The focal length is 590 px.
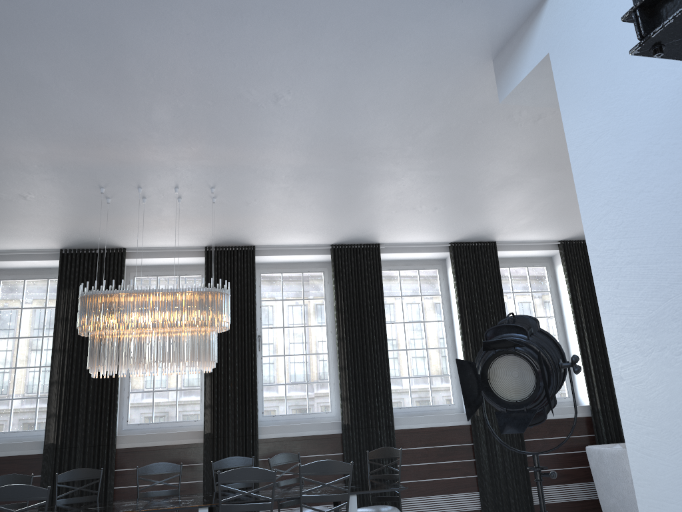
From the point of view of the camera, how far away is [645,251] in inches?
96.1

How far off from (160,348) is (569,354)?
540 cm

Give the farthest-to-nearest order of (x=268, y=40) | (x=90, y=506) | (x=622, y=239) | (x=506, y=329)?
(x=90, y=506)
(x=268, y=40)
(x=622, y=239)
(x=506, y=329)

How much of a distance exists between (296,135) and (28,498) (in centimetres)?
308

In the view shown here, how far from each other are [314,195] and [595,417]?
176 inches

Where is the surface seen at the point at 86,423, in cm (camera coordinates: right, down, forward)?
(-273, 205, 634)

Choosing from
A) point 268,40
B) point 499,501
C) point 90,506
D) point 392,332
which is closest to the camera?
point 268,40

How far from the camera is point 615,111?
103 inches

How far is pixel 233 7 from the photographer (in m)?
3.08

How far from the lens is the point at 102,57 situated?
343 cm

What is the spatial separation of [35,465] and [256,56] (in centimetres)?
517

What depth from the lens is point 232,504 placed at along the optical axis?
435 centimetres

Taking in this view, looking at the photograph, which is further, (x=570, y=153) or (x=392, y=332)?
(x=392, y=332)

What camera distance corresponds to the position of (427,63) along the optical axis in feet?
12.1

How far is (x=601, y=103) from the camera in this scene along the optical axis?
2.72 meters

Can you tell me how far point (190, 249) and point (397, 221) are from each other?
8.22ft

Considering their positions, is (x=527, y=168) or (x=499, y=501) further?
(x=499, y=501)

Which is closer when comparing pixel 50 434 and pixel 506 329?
pixel 506 329

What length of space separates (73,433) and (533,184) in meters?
5.42

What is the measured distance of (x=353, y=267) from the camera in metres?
7.32

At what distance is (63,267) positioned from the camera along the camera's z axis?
22.2 ft

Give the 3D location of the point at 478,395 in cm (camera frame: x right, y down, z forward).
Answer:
(48, 57, 207)

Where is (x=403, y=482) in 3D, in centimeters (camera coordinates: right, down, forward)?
(70, 282, 667)
